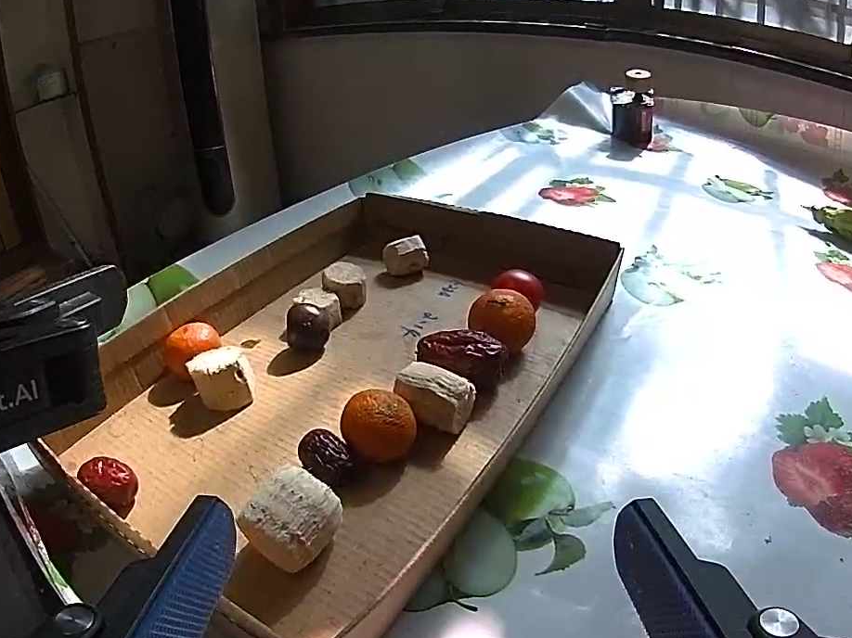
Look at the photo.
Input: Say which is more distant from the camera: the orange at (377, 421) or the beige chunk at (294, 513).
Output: orange
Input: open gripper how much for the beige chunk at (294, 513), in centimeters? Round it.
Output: 3
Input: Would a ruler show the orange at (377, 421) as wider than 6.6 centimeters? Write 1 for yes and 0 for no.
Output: 0
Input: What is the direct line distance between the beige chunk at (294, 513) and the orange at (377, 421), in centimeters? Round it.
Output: 6
